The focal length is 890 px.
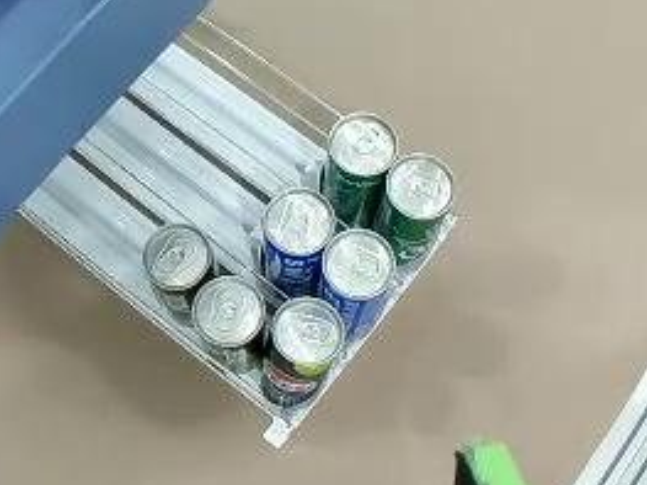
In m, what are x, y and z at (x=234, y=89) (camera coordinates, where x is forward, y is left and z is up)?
(0.810, 0.081, 0.141)

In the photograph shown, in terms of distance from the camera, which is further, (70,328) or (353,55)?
(353,55)

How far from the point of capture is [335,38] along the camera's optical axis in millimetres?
840

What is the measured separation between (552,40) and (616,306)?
274 millimetres

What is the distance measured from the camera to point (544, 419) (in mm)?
735

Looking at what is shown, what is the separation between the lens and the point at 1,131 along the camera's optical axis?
1.681ft

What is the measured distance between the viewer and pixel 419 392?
2.418 feet

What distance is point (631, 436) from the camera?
87.0 centimetres

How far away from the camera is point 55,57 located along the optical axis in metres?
0.514

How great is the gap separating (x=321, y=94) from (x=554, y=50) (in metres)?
0.243

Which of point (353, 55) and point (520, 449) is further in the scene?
point (353, 55)

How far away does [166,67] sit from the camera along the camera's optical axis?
0.813 m

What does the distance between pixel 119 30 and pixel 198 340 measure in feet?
0.936

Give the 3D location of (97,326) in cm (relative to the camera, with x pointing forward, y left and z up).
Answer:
(73.6, 19.2, -7.3)

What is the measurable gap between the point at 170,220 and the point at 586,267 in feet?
1.232

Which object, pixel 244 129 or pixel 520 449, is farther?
pixel 244 129

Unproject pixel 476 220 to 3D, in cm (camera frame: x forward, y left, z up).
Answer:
(78.9, -13.7, 1.9)

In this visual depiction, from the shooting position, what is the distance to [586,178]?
810 mm

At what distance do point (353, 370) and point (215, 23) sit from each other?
35.7 centimetres

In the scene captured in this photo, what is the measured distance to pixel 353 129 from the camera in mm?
656

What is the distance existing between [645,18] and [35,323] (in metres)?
0.679
